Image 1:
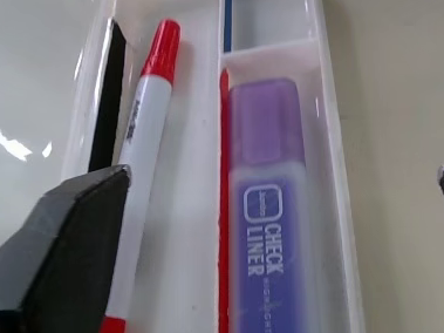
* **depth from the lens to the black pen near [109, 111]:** 184 mm
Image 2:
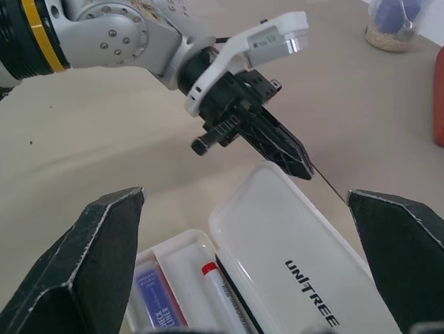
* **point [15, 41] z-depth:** 204 mm
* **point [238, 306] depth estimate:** 252 mm
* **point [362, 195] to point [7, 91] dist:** 259 mm
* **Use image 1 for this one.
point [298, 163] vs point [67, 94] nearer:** point [298, 163]
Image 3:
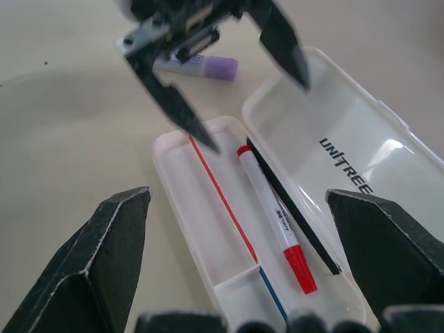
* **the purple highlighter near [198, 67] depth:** 314 mm
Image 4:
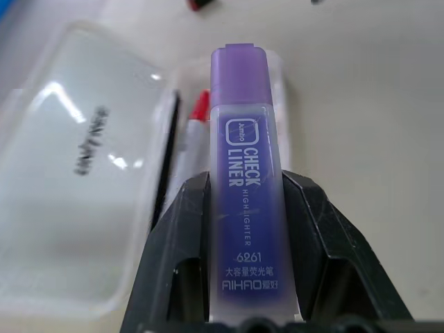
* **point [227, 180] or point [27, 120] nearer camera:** point [227, 180]
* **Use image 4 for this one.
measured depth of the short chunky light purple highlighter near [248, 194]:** 84 mm
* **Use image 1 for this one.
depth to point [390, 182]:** 150 mm
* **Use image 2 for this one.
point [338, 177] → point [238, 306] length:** 189 mm
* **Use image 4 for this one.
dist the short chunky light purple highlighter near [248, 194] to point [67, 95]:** 156 mm
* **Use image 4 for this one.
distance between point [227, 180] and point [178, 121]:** 140 mm
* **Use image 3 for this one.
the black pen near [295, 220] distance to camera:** 217 mm
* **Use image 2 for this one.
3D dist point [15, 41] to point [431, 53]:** 642 mm
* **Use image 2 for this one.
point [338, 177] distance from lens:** 357 mm
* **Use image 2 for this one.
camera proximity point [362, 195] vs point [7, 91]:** point [362, 195]
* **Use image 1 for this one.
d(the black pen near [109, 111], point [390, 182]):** 108 mm
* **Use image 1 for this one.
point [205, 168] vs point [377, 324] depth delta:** 38 mm
